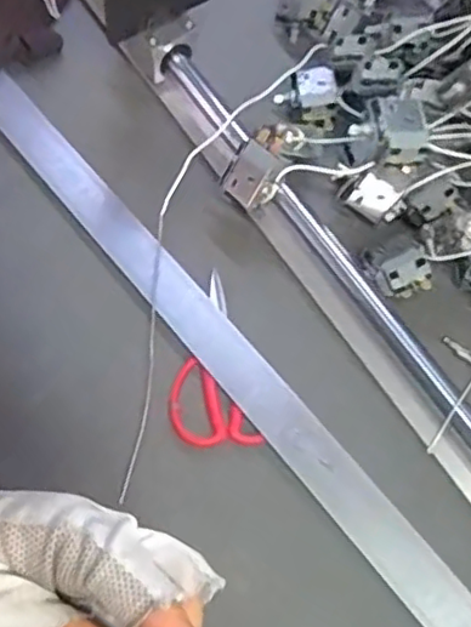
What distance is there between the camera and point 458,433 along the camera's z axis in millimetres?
501

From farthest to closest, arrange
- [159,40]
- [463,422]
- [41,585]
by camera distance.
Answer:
1. [159,40]
2. [463,422]
3. [41,585]

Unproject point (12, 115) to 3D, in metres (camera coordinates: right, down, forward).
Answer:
(-0.196, -0.172, 0.629)

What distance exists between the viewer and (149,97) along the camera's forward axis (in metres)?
0.658

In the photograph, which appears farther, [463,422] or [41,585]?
[463,422]

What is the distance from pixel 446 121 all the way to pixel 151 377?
0.297 m

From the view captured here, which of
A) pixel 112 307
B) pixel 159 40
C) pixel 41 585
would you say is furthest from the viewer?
pixel 159 40

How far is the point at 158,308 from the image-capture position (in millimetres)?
550

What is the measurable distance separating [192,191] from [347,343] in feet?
0.594

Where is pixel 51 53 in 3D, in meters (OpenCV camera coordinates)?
(-0.173, -0.239, 0.678)

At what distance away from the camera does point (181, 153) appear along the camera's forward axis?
0.625 metres

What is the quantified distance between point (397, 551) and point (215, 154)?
346 mm

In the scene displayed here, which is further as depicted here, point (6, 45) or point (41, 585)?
point (6, 45)

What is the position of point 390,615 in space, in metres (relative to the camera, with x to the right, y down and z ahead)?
(0.097, 0.193, 0.466)

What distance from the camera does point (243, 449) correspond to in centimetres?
50.4

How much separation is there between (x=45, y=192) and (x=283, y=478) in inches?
11.95

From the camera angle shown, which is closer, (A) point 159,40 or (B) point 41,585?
(B) point 41,585

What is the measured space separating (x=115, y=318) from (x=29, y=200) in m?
0.133

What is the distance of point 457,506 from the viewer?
49.9cm

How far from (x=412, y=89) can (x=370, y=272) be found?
0.140 meters

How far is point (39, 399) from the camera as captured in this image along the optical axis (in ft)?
1.707

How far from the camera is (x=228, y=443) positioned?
1.659ft

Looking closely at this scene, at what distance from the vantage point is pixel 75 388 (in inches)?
20.67
